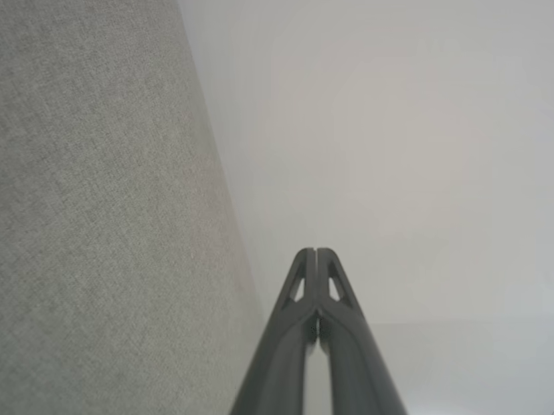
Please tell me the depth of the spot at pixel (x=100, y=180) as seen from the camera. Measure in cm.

Approximately 20.4 cm.

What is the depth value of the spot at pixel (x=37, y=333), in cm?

About 16.1 cm from the camera.

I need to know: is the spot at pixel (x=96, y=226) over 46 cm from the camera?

no

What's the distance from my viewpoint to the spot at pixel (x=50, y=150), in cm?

I'd say 17.3 cm.

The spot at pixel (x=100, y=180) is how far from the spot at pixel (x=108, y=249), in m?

It comes to 0.041 m.

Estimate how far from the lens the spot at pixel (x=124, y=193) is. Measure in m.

Looks like 0.223 m.

